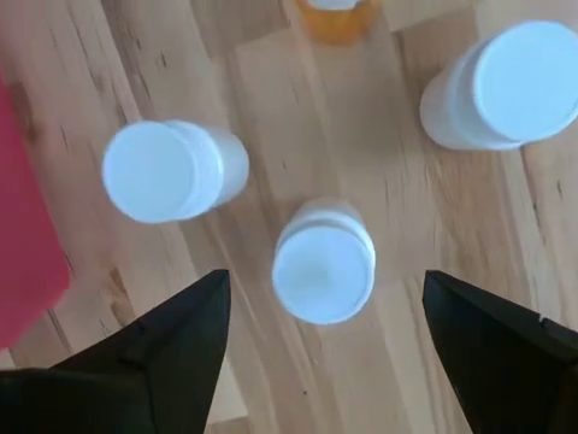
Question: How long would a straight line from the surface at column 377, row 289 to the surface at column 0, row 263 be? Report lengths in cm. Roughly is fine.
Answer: 18

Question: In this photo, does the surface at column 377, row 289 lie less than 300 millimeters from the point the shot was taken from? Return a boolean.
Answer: True

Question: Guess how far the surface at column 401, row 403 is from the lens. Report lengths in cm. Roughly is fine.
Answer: 21

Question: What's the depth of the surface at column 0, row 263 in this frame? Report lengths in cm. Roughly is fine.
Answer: 18

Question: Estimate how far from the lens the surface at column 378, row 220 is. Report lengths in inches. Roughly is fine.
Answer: 8

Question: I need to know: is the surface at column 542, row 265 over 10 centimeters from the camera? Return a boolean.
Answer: True

